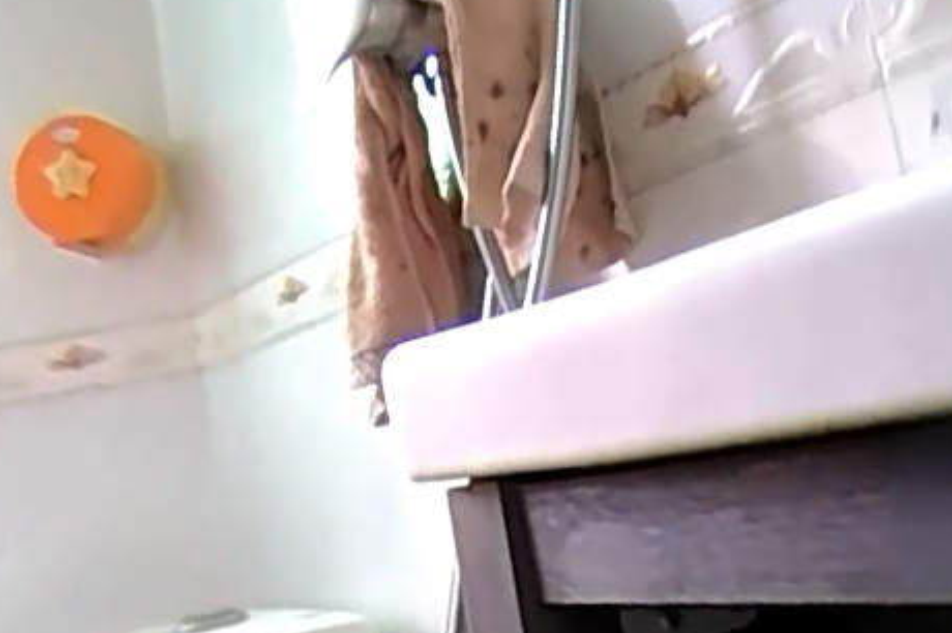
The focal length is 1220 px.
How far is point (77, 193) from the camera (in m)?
1.289
